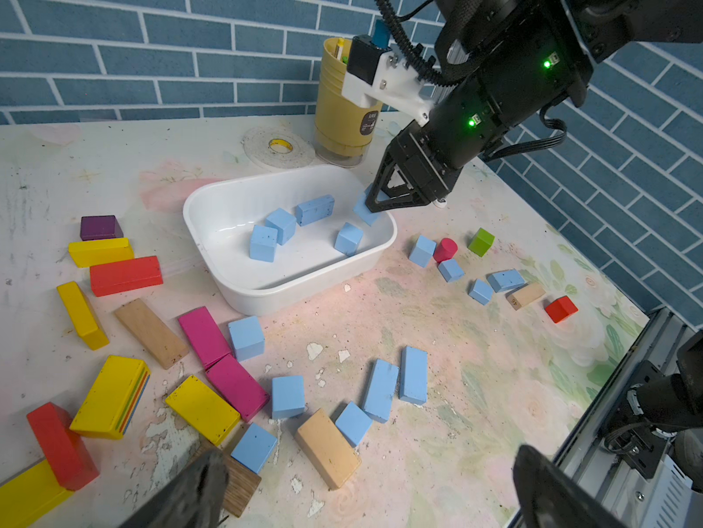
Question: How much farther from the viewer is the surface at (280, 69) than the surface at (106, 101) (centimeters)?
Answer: 11.0 centimetres

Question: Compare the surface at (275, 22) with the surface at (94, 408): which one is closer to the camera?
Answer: the surface at (94, 408)

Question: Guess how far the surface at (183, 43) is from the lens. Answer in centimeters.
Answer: 48.7 centimetres

